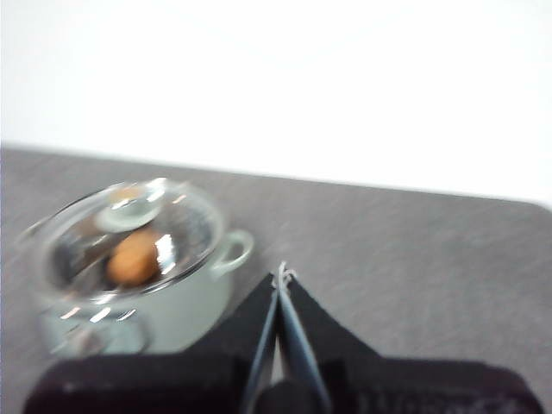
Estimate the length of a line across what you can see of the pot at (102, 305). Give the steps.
Real size: about 25.6 cm
Opposite edges: (32, 281), (249, 255)
Apparent size = sqrt((249 - 32)^2 + (281 - 255)^2) = 219 px
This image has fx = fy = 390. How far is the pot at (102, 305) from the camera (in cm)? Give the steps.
Depth = focal length * real size / apparent size = 390 * 25.6 / 219 = 45.6 cm
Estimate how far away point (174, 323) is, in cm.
46.1
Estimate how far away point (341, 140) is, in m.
0.84
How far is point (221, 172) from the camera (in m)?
0.91
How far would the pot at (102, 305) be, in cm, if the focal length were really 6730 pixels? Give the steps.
Depth = focal length * real size / apparent size = 6730 * 25.6 / 219 = 786.7 cm
